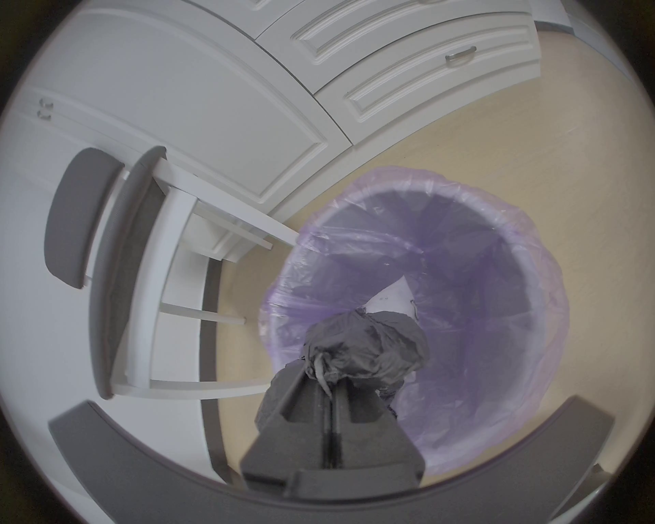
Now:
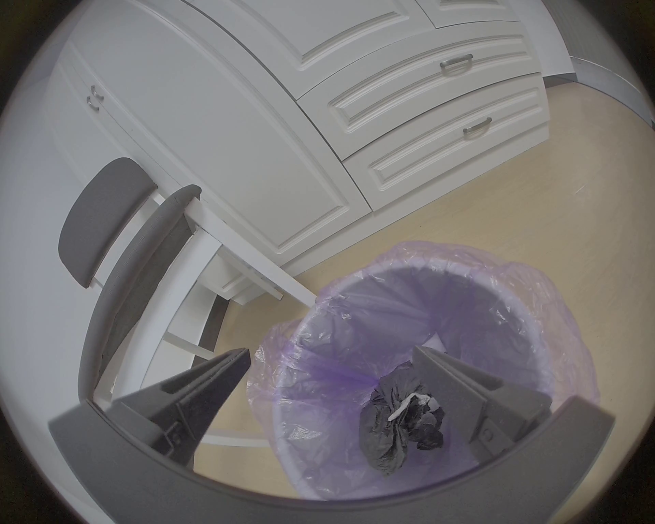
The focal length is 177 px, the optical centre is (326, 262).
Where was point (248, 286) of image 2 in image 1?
[238, 241]
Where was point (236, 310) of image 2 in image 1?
[231, 269]
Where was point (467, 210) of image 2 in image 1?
[453, 140]
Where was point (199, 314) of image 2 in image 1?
[195, 280]
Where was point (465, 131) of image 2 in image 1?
[447, 58]
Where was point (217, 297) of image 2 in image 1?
[210, 260]
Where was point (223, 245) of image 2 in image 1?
[199, 199]
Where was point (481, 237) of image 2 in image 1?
[468, 166]
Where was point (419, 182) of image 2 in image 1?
[401, 111]
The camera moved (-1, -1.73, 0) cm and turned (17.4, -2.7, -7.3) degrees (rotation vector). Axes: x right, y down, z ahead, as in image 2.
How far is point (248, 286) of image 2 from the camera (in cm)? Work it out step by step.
In image 1: (238, 241)
Lens distortion: small
Without the rotation = (238, 241) rotated by (-17.4, 2.7, 7.3) degrees = (248, 285)
Parallax in y = 285 - 286 = -1 px, too small to triangulate
Depth ~ 76.0 cm
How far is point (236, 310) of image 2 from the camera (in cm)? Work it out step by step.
In image 1: (231, 269)
Lens distortion: too large to triangulate
Depth ~ 89.5 cm
